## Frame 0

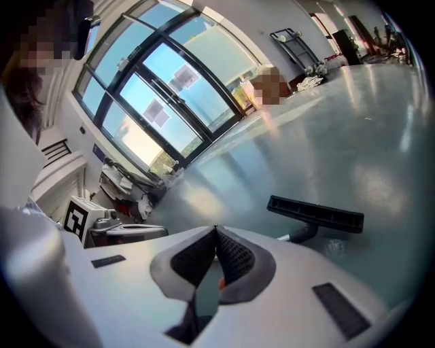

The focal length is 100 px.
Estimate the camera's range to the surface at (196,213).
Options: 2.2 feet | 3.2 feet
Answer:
2.2 feet
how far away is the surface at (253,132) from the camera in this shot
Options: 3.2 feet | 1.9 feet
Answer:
3.2 feet
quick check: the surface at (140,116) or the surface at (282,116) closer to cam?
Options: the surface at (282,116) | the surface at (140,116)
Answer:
the surface at (282,116)
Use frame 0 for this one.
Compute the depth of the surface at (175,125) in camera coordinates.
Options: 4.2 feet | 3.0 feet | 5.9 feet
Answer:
5.9 feet
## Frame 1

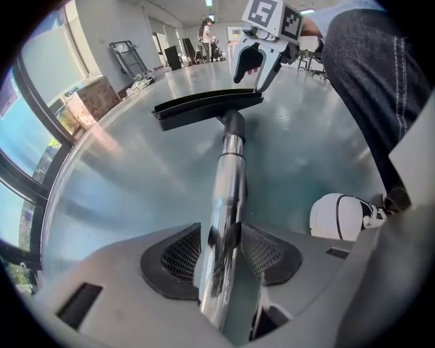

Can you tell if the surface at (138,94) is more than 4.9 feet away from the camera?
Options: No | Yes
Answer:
No
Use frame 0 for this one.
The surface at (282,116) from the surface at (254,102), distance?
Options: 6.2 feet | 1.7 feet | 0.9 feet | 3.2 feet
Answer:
3.2 feet
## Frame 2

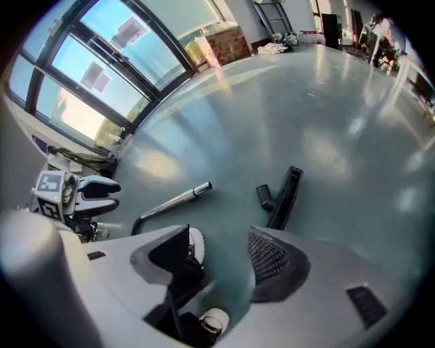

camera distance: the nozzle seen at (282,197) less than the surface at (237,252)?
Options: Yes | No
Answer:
Yes
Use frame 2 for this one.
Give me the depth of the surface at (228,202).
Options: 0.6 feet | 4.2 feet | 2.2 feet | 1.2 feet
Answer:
1.2 feet
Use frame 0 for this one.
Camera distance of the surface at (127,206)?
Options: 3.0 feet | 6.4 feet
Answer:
6.4 feet
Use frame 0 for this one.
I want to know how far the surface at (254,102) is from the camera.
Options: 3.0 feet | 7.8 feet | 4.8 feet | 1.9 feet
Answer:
4.8 feet
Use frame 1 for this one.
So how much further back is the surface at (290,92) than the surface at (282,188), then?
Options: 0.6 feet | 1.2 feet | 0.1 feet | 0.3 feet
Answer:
0.6 feet
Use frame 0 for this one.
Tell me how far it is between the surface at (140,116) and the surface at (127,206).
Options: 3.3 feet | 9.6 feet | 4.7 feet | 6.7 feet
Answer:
6.7 feet
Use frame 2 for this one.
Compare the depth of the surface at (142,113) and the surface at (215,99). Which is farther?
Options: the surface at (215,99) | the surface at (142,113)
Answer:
the surface at (142,113)
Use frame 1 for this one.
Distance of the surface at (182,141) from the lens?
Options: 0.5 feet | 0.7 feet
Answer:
0.7 feet
